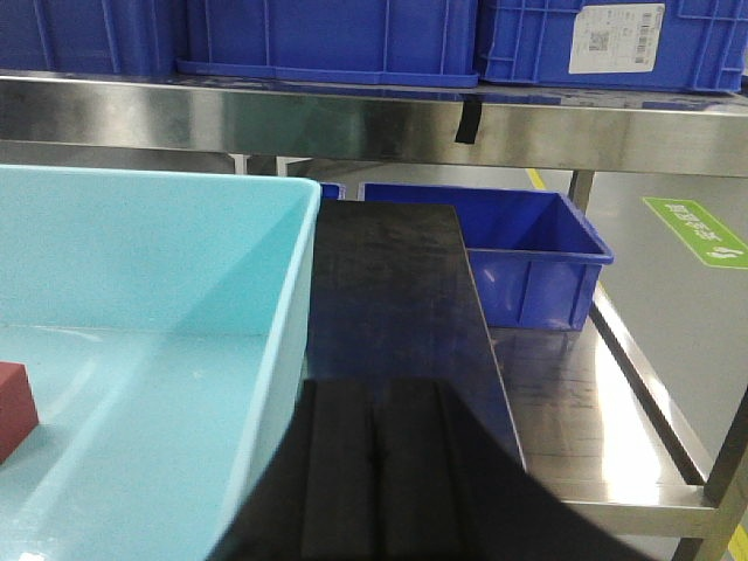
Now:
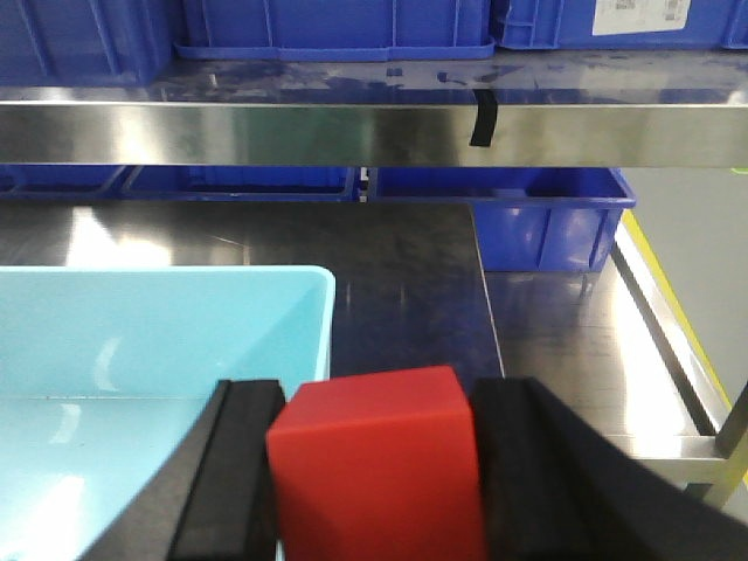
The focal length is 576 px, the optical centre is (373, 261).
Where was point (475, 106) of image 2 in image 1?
[460, 103]
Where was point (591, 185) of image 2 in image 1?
[570, 242]
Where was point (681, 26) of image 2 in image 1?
[650, 68]
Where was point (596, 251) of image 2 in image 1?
[576, 309]
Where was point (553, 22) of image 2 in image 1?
[532, 59]
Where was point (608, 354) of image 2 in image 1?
[590, 407]
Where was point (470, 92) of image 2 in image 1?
[456, 95]
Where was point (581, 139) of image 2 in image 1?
[561, 140]
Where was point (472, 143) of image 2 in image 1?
[457, 139]
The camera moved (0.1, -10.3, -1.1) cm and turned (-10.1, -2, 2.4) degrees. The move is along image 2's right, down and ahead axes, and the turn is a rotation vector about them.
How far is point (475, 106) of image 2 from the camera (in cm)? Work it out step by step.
In image 1: (460, 103)
Lens distortion: small
Corrected for the turn = (460, 103) rotated by (10.1, 2, -2.4) degrees = (478, -19)
Disparity in y = -19 − 106 = -125 px
Pixels from centre = -19 − 261 = -280 px
Depth = (focal length × move down − pixels from centre × move ahead) ÷ disparity = (576 × (-10.3) − (-280) × (-1.1)) ÷ (-125) = (-5932.8 − 308) ÷ (-125) = -6240.8 ÷ (-125) = 49.9 cm
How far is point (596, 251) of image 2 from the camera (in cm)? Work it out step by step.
In image 1: (576, 309)
Lens distortion: small
Corrected for the turn = (576, 309) rotated by (10.1, 2, -2.4) degrees = (599, 198)
Disparity in y = 198 − 251 = -53 px
Pixels from centre = 198 − 261 = -63 px
Depth = (focal length × move down − pixels from centre × move ahead) ÷ disparity = (576 × (-10.3) − (-63) × (-1.1)) ÷ (-53) = (-5932.8 − 69.3) ÷ (-53) = -6002.1 ÷ (-53) = 113.2 cm
